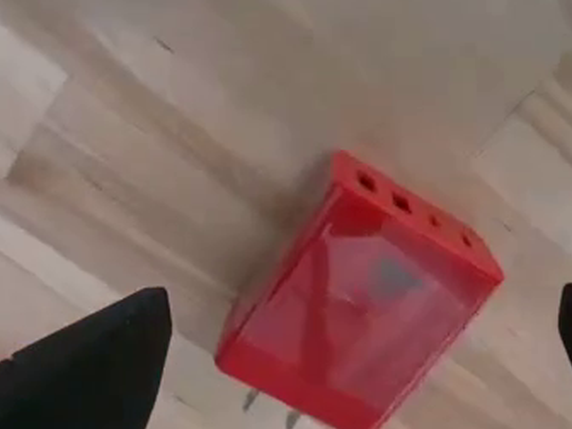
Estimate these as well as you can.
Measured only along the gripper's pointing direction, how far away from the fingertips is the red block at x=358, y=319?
1.8 cm
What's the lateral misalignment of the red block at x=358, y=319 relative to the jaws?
left by 0.3 cm
